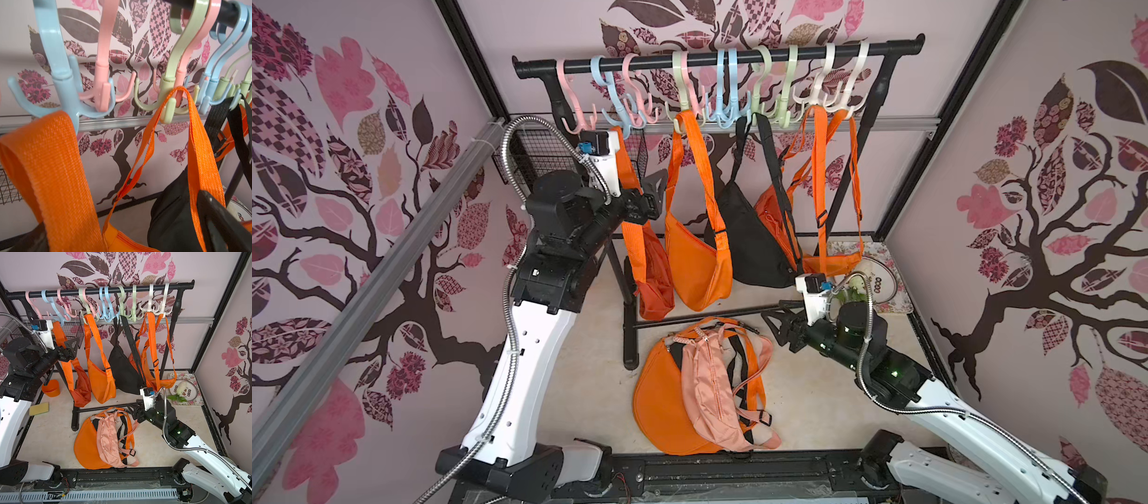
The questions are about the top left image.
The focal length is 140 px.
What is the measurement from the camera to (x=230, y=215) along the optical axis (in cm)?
6.8

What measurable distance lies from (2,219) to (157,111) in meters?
0.694

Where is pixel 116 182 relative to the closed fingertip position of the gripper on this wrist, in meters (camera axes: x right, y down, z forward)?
(-0.049, 0.203, 0.586)

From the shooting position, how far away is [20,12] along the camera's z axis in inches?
12.98

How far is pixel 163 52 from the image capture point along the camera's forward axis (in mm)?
475

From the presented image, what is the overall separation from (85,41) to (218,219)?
1.466ft

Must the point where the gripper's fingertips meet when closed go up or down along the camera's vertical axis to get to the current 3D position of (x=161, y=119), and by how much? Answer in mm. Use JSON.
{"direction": "up", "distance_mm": 54}

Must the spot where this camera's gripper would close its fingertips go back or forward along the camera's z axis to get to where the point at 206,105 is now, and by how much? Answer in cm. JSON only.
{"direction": "forward", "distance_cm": 9.4}

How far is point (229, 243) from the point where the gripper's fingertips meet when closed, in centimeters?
5.2

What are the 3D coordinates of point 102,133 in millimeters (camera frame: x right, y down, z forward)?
(-88, 26, 549)

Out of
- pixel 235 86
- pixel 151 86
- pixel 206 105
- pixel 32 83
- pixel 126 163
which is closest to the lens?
pixel 206 105

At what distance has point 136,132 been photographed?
1.972ft

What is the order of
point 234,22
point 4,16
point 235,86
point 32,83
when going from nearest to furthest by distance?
point 234,22 → point 235,86 → point 4,16 → point 32,83

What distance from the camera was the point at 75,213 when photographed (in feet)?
0.252

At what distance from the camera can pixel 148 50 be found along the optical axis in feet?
1.494

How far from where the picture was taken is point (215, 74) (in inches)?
6.91

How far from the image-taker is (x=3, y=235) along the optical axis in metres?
0.574

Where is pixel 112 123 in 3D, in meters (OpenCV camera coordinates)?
(-0.046, -0.010, 0.517)

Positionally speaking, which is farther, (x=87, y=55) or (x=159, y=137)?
(x=159, y=137)

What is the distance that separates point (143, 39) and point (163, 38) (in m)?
0.075

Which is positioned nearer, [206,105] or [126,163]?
[206,105]

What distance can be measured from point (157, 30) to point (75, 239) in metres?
0.511

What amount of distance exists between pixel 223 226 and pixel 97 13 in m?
0.463

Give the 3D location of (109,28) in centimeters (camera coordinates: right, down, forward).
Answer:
(-1.3, -7.2, 11.1)

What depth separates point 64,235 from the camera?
7.2 centimetres

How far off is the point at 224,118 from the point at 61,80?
25.7 cm

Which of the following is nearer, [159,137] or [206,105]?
[206,105]
